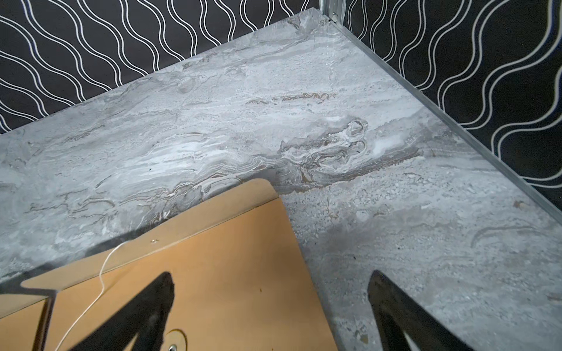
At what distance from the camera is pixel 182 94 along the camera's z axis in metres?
0.328

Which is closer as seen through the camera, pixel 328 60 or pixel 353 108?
pixel 353 108

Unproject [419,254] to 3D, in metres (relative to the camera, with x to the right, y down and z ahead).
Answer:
(0.117, 0.061, 0.156)

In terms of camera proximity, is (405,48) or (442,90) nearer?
(442,90)

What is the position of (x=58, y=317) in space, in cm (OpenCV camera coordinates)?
(-20.1, 12.8, 18.4)

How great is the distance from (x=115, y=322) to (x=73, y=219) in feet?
0.848

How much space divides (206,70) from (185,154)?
176 millimetres

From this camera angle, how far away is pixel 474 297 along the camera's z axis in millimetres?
137

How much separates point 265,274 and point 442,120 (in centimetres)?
24.0

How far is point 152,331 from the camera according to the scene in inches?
3.19

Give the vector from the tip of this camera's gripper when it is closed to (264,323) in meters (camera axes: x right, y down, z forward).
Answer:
(-0.007, 0.060, 0.057)

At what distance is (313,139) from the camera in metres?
0.232

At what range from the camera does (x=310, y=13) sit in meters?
0.388

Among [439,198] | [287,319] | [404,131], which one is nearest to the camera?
[287,319]

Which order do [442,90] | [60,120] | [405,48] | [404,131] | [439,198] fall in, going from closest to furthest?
[439,198] < [404,131] < [442,90] < [405,48] < [60,120]

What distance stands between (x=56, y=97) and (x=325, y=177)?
0.558 metres

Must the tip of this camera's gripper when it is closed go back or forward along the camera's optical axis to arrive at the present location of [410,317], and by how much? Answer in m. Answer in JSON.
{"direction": "back", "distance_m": 0.027}

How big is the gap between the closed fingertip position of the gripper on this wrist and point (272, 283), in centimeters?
7.8

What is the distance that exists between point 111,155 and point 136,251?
16.1 cm

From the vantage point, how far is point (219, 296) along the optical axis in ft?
0.551

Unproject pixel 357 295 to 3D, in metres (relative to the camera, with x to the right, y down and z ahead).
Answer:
(0.066, 0.089, 0.150)

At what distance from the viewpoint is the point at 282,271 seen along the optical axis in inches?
6.52

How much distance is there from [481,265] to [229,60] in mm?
400

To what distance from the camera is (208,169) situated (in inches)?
9.42

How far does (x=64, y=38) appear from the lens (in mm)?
347

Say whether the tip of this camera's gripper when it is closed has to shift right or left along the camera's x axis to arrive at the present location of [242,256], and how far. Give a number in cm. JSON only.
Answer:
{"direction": "left", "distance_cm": 2.8}
